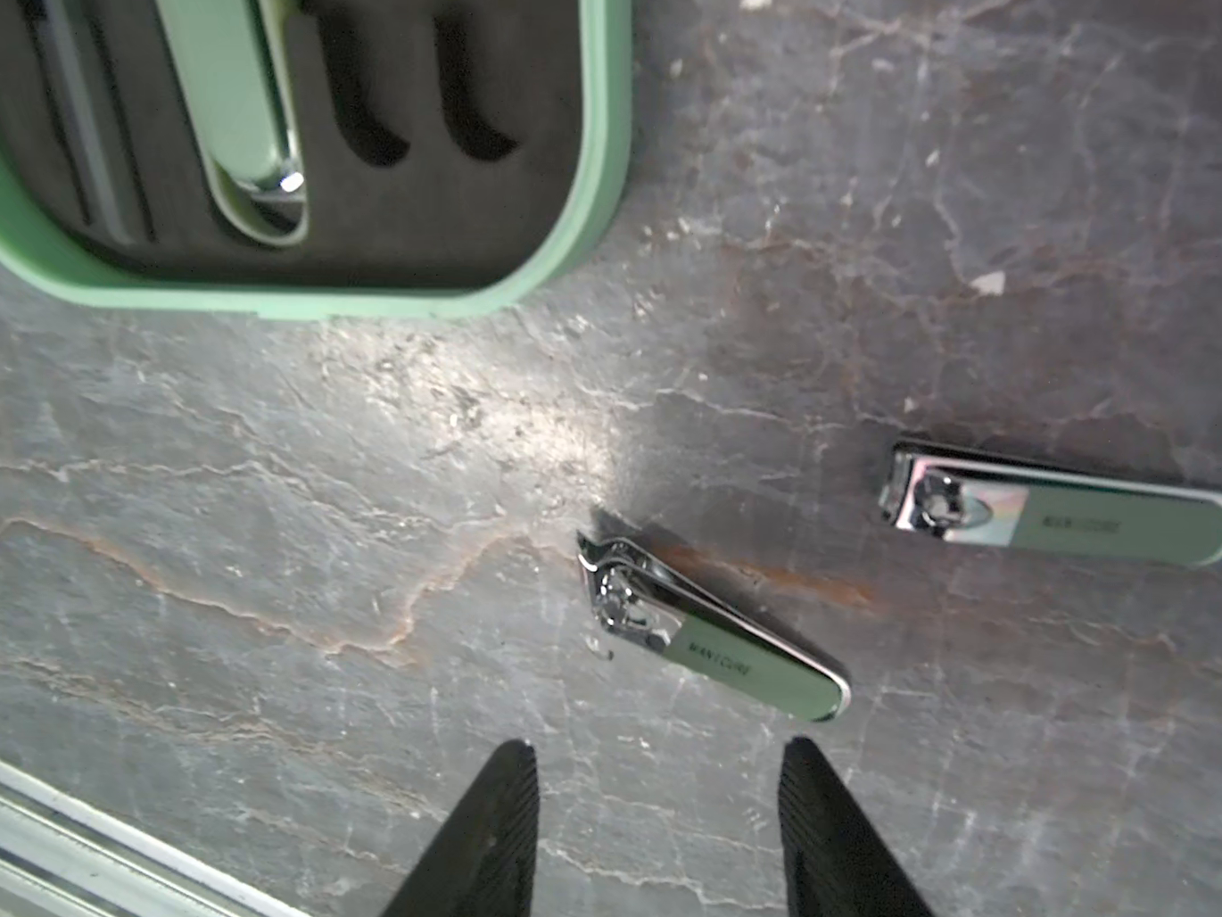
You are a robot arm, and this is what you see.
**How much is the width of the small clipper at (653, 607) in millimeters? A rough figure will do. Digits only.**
15

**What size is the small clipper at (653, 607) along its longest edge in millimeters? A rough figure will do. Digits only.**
60

